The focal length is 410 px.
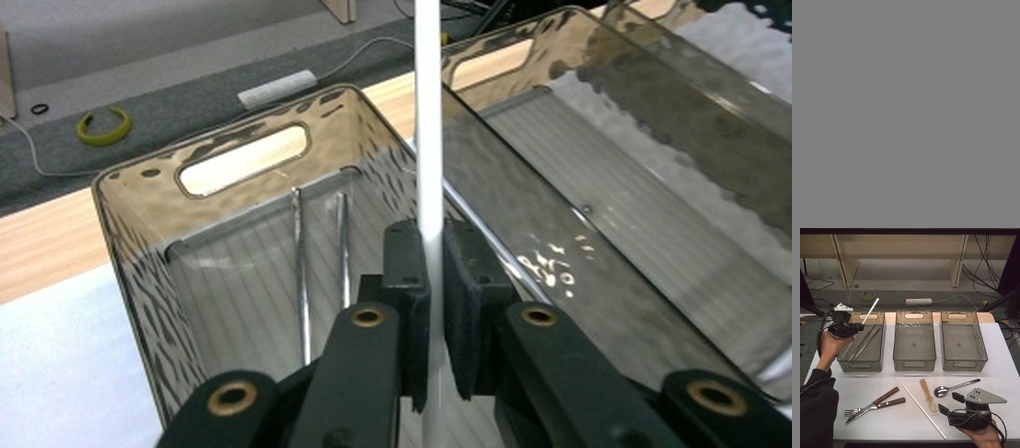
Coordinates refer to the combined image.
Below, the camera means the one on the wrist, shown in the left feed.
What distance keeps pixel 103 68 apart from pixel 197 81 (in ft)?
1.148

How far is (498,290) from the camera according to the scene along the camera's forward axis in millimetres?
73

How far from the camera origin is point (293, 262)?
0.266 meters

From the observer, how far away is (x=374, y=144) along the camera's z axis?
263mm

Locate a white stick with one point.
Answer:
[426, 122]

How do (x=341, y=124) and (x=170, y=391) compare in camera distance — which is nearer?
(x=170, y=391)

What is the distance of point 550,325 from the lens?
6.6 cm

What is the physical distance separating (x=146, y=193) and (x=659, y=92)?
35.1 centimetres

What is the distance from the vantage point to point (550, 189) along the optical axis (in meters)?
0.215

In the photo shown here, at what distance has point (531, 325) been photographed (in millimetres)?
66

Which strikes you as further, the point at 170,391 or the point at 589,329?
the point at 589,329

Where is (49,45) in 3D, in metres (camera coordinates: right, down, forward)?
(-1.273, -0.658, 1.480)

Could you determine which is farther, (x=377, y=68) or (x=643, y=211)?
(x=377, y=68)

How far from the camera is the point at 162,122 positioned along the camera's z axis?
1.280 meters

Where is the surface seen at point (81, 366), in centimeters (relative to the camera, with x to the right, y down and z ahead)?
(-17.5, 7.9, 22.4)

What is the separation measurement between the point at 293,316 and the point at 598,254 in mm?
174

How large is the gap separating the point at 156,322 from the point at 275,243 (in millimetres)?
97

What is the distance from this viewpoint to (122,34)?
5.060ft
